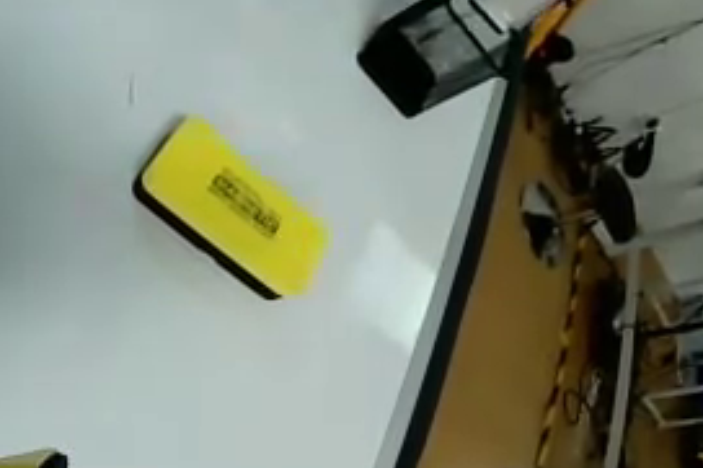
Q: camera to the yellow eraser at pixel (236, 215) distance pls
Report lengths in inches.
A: 11.4 inches
